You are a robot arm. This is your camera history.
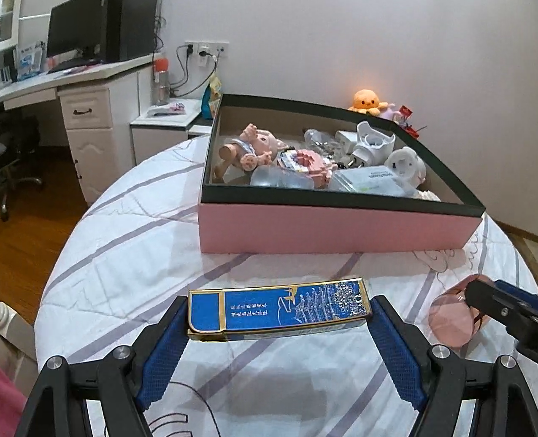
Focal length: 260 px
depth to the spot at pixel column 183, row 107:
1.126 metres.
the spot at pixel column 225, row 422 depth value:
0.101 metres.
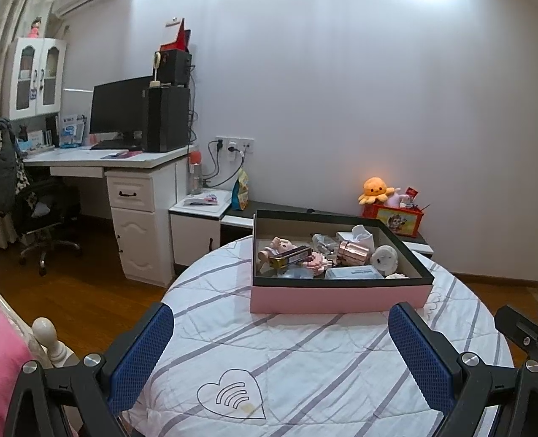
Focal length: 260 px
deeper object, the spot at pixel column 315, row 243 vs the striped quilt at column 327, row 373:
The spot at pixel column 315, row 243.
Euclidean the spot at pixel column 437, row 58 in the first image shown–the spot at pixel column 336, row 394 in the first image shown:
1.630 metres.
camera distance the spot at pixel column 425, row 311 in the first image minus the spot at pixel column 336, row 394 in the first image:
0.053 metres.
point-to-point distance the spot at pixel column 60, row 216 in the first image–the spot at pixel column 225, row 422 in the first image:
1.522 metres.
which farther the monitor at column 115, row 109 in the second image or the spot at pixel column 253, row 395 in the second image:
The monitor at column 115, row 109 in the second image.
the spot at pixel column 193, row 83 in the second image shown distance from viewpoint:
1.445 metres.
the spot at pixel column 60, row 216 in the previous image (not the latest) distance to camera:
1.104 metres.
